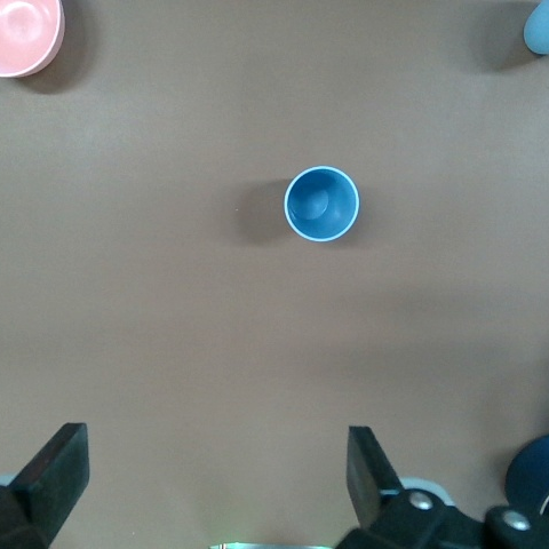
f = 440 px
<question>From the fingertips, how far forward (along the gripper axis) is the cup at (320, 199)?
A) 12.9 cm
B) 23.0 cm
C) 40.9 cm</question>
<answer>C</answer>
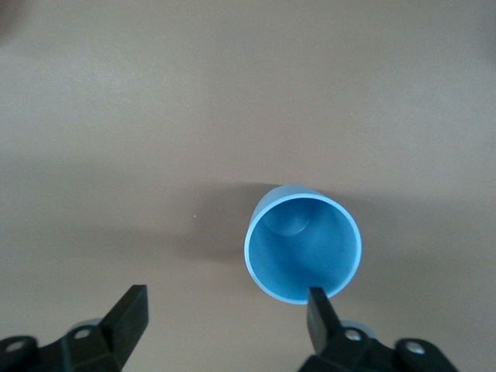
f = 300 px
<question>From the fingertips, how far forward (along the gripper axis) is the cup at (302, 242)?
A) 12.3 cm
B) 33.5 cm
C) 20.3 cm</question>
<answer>A</answer>
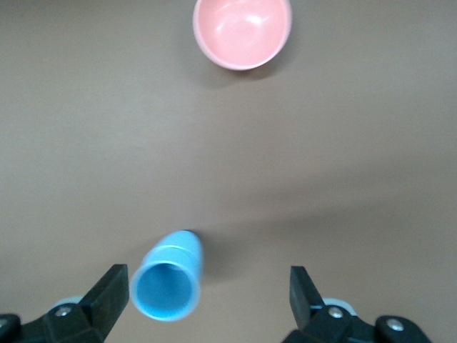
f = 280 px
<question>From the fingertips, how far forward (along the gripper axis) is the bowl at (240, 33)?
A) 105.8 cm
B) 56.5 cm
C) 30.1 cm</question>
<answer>C</answer>
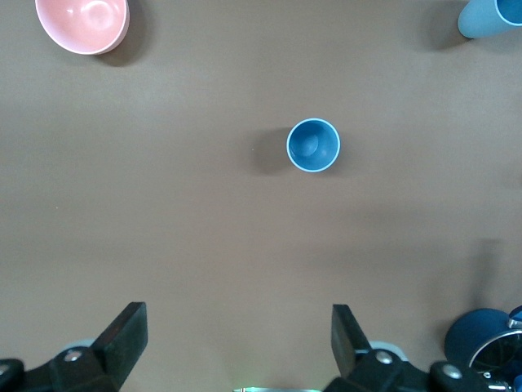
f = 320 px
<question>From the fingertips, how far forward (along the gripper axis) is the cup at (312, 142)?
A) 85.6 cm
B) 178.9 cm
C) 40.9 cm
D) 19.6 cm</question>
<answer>C</answer>
